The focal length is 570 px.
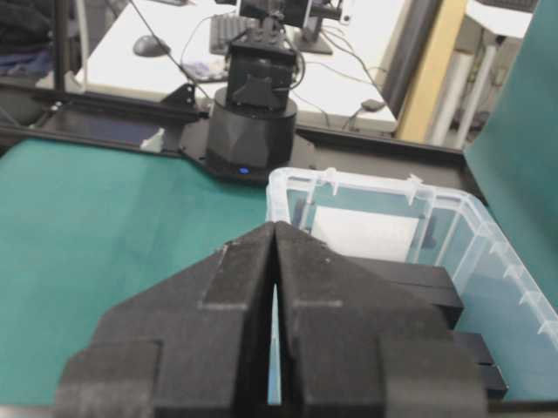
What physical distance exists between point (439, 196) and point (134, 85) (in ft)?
2.42

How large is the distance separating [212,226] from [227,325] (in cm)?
56.5

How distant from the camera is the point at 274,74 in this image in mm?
709

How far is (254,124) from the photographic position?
711mm

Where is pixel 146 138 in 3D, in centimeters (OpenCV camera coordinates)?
(-18.5, -11.4, 81.2)

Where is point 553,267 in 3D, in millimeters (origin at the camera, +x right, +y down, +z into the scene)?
(288, 52, 585)

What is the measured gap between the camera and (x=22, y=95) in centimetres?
87.1

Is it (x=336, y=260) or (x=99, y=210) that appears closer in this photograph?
(x=336, y=260)

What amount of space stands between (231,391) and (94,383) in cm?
1.9

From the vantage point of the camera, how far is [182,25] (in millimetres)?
1469

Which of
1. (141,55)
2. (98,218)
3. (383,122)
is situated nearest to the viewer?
(98,218)

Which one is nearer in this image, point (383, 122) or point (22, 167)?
point (22, 167)

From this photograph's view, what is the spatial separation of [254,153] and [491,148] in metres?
0.34

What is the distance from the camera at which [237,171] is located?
72.7 centimetres

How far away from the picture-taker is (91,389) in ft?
0.26

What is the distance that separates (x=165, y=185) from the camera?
0.71 m

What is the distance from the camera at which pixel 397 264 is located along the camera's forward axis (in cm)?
48.2

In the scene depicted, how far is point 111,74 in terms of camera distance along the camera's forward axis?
3.535ft

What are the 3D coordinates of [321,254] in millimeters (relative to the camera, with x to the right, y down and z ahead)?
(10, 8, 124)

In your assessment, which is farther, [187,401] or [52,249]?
[52,249]

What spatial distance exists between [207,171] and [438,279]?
1.148ft

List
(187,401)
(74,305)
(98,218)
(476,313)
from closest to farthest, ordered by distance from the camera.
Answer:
(187,401) → (476,313) → (74,305) → (98,218)

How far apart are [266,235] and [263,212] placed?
21.80 inches
